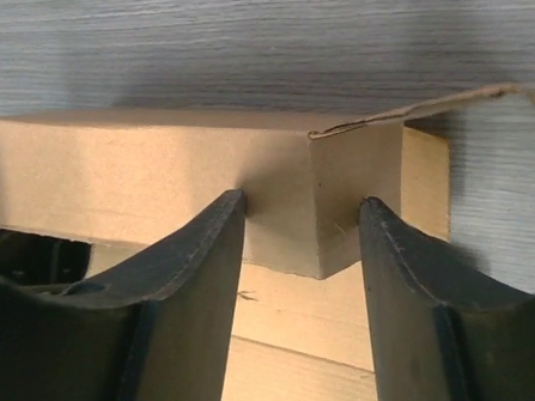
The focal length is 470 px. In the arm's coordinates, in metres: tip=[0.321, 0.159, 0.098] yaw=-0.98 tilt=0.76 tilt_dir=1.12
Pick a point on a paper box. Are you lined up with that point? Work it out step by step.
Paper box: pixel (120, 176)
Going straight down, the gripper lands at: (300, 203)
Offset right in the image ≈ -0.065 m
Offset up in the image ≈ 0.003 m
Image right, in the arm's axes = (cos(yaw), sin(yaw)) = (cos(-0.98), sin(-0.98)) = (0.557, -0.830)
Image up, in the arm's axes = (-sin(yaw), cos(yaw)) = (0.830, 0.557)
Move = offset right × image right + offset up × image up = -0.065 × (0.557, -0.830) + 0.003 × (0.830, 0.557) = (-0.034, 0.056) m
Target = tip + move = (0.321, 0.159) + (-0.034, 0.056) = (0.287, 0.215) m
Distance to move = √((-0.034)² + 0.056²) = 0.066 m
Lined up (within 0.02 m)? 0.066 ≥ 0.02, so no
